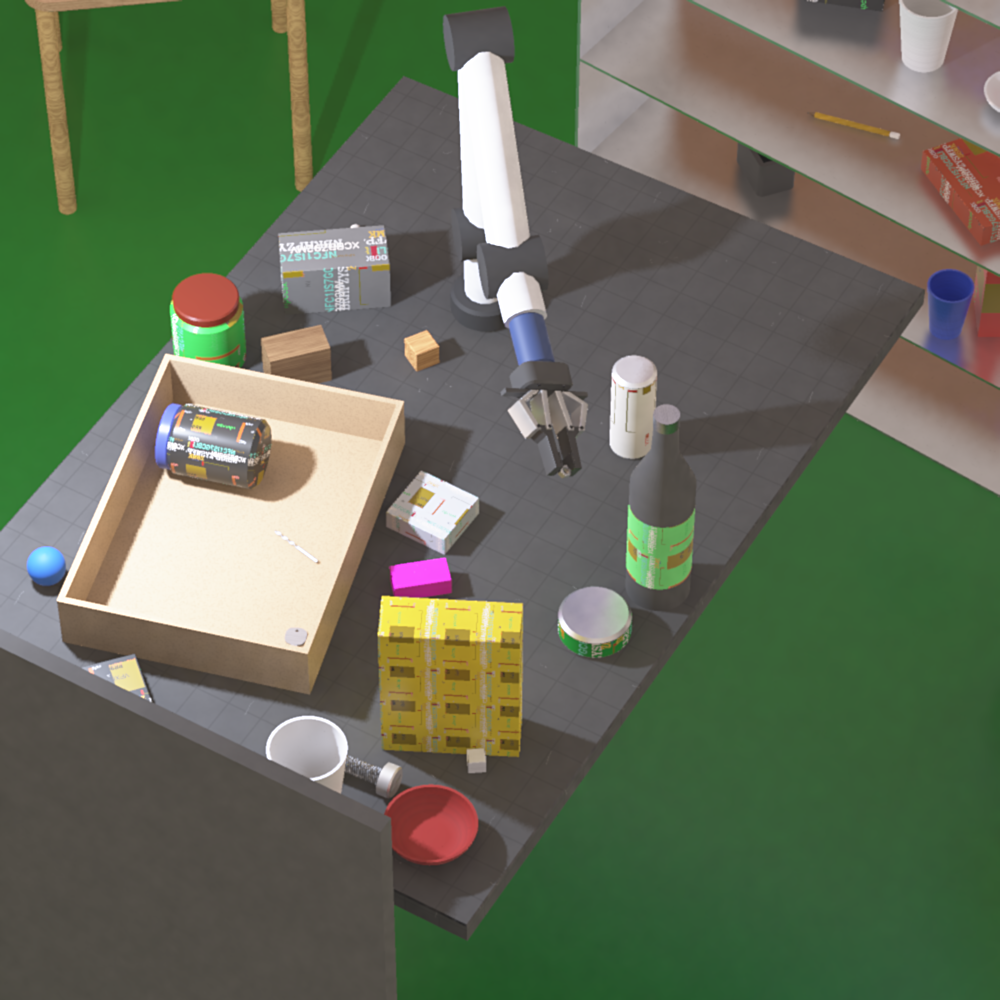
| the block at (x=421, y=579) to the bolt at (x=376, y=775) dist (m) | 0.29 |
| the surface at (x=776, y=81) to the box at (x=432, y=512) dist (m) | 1.40 |
| the surface at (x=611, y=365) to the surface at (x=173, y=625) dist (m) | 0.70 |
| the surface at (x=820, y=6) to the surface at (x=114, y=557) dist (m) | 1.52 |
| the surface at (x=789, y=290) to the surface at (x=502, y=739) dist (m) | 0.82 |
| distance camera to the box at (x=432, y=512) (m) | 4.57 |
| measured depth of the surface at (x=776, y=81) (m) | 5.71 |
| distance camera to the block at (x=421, y=579) (m) | 4.51 |
